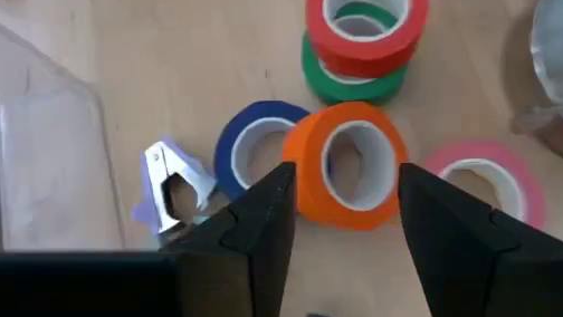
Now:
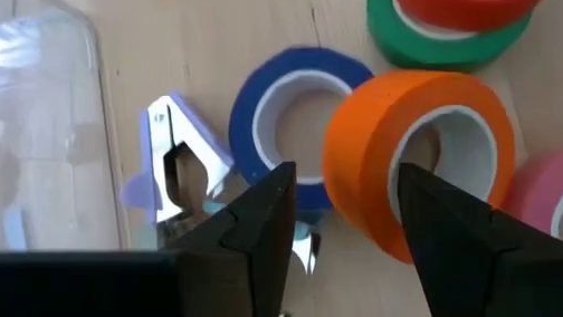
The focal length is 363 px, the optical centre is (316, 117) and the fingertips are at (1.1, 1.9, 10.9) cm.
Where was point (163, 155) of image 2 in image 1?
[160, 184]
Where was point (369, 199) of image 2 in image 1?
[316, 192]
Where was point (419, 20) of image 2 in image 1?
[337, 74]
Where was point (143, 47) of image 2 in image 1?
[138, 107]
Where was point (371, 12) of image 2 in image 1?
[306, 72]
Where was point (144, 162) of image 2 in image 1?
[146, 190]
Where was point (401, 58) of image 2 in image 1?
[331, 100]
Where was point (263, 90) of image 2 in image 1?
[237, 134]
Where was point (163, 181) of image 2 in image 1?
[162, 202]
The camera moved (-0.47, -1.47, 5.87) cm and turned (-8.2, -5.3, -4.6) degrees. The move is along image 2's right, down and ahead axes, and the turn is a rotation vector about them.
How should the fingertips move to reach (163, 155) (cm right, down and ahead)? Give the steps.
Same point in image 1: (160, 184)
Lens distortion: small
Corrected for the turn = (160, 184) rotated by (8.2, 5.3, 4.6) degrees = (198, 119)
Disparity in y = 119 − 155 = -36 px
Pixels from centre = 119 − 117 = 2 px
Depth = (focal length × move down − pixels from centre × move ahead) ÷ disparity = (363 × (-1.47) − 2 × 5.87) ÷ (-36) = (-533.61 − 11.74) ÷ (-36) = -545.35 ÷ (-36) = 15.1 cm
Right of the camera = (x − centre x) × depth ÷ focal length = (163 − 316) × 15.1 ÷ 363 = -6.4 cm
Down from the camera = (y − centre y) × depth ÷ focal length = (155 − 117) × 15.1 ÷ 363 = 1.6 cm
From the fingertips = (right, down, depth) − fingertips = (-6.4, 1.6, 15.1) − (1.1, 1.9, 10.9) = (-7.5, -0.3, 4.2) cm
Between the fingers? no
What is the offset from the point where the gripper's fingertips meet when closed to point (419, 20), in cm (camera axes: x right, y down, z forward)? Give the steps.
Same point in image 1: (337, 74)
Lens distortion: small
Corrected for the turn = (337, 74) rotated by (8.2, 5.3, 4.6) degrees = (378, 23)
Disparity in x = 378 − 419 = -41 px
Pixels from centre = 378 − 316 = 62 px
Depth = (focal length × move right − pixels from centre × move ahead) ÷ disparity = (363 × (-0.47) − 62 × 5.87) ÷ (-41) = (-170.61 − 363.94) ÷ (-41) = -534.55 ÷ (-41) = 13.0 cm
Right of the camera = (x − centre x) × depth ÷ focal length = (419 − 316) × 13.0 ÷ 363 = 3.7 cm
Down from the camera = (y − centre y) × depth ÷ focal length = (20 − 117) × 13.0 ÷ 363 = -3.5 cm
From the fingertips = (right, down, depth) − fingertips = (3.7, -3.5, 13.0) − (1.1, 1.9, 10.9) = (2.6, -5.4, 2.1) cm
Between the fingers? no
